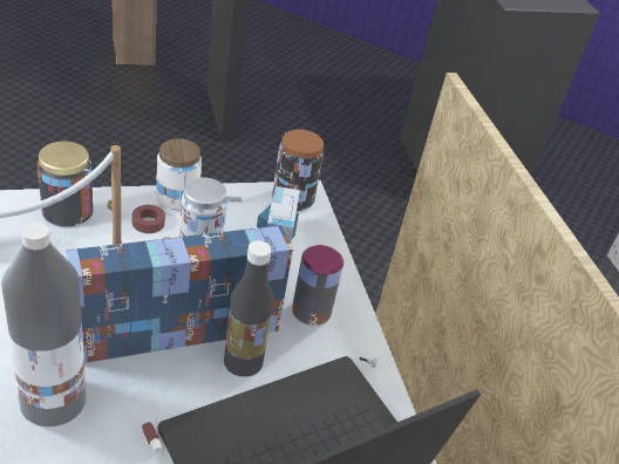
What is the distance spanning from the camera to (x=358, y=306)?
1314 millimetres

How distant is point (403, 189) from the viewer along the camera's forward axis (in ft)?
9.67

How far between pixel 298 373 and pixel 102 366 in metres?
0.29

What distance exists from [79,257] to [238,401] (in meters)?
0.30

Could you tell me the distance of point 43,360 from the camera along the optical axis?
965 millimetres

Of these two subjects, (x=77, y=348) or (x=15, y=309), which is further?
(x=77, y=348)

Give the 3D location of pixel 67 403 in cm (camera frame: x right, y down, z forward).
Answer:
(-32.0, 22.7, 103.7)

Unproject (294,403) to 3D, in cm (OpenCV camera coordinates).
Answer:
(-2.1, 24.7, 112.8)

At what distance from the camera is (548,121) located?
2718 millimetres

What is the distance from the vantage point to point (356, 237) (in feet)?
8.84

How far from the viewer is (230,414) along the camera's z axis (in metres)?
1.10

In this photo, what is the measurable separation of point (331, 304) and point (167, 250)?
292mm

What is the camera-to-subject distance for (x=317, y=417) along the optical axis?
1.11 meters

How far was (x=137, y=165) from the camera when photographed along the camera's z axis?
2814 mm

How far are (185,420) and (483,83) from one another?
1795 millimetres

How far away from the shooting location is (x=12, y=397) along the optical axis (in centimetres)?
107.9

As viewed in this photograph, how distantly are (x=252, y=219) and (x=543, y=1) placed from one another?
149.1cm

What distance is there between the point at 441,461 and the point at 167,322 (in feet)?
2.38

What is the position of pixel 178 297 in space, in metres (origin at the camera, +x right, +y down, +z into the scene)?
(-0.186, 0.093, 1.117)
